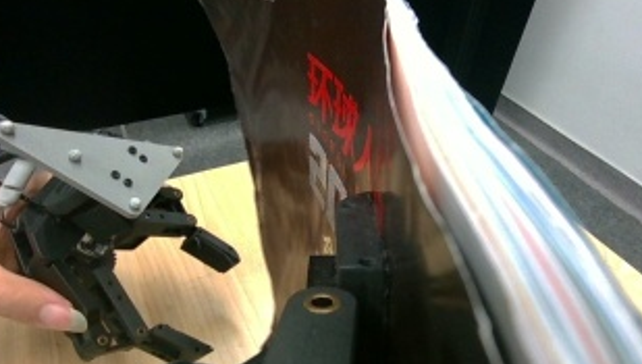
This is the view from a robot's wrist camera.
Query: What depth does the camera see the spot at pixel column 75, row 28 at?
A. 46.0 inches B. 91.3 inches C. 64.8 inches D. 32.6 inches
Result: A
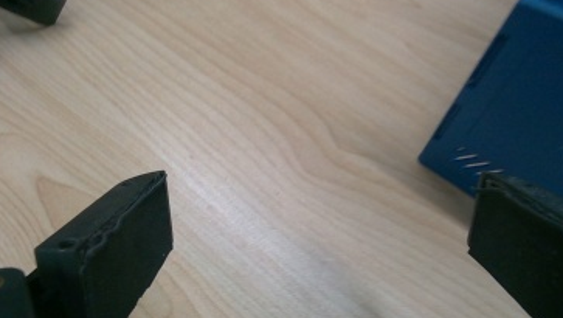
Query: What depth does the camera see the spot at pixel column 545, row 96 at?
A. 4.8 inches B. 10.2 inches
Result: A
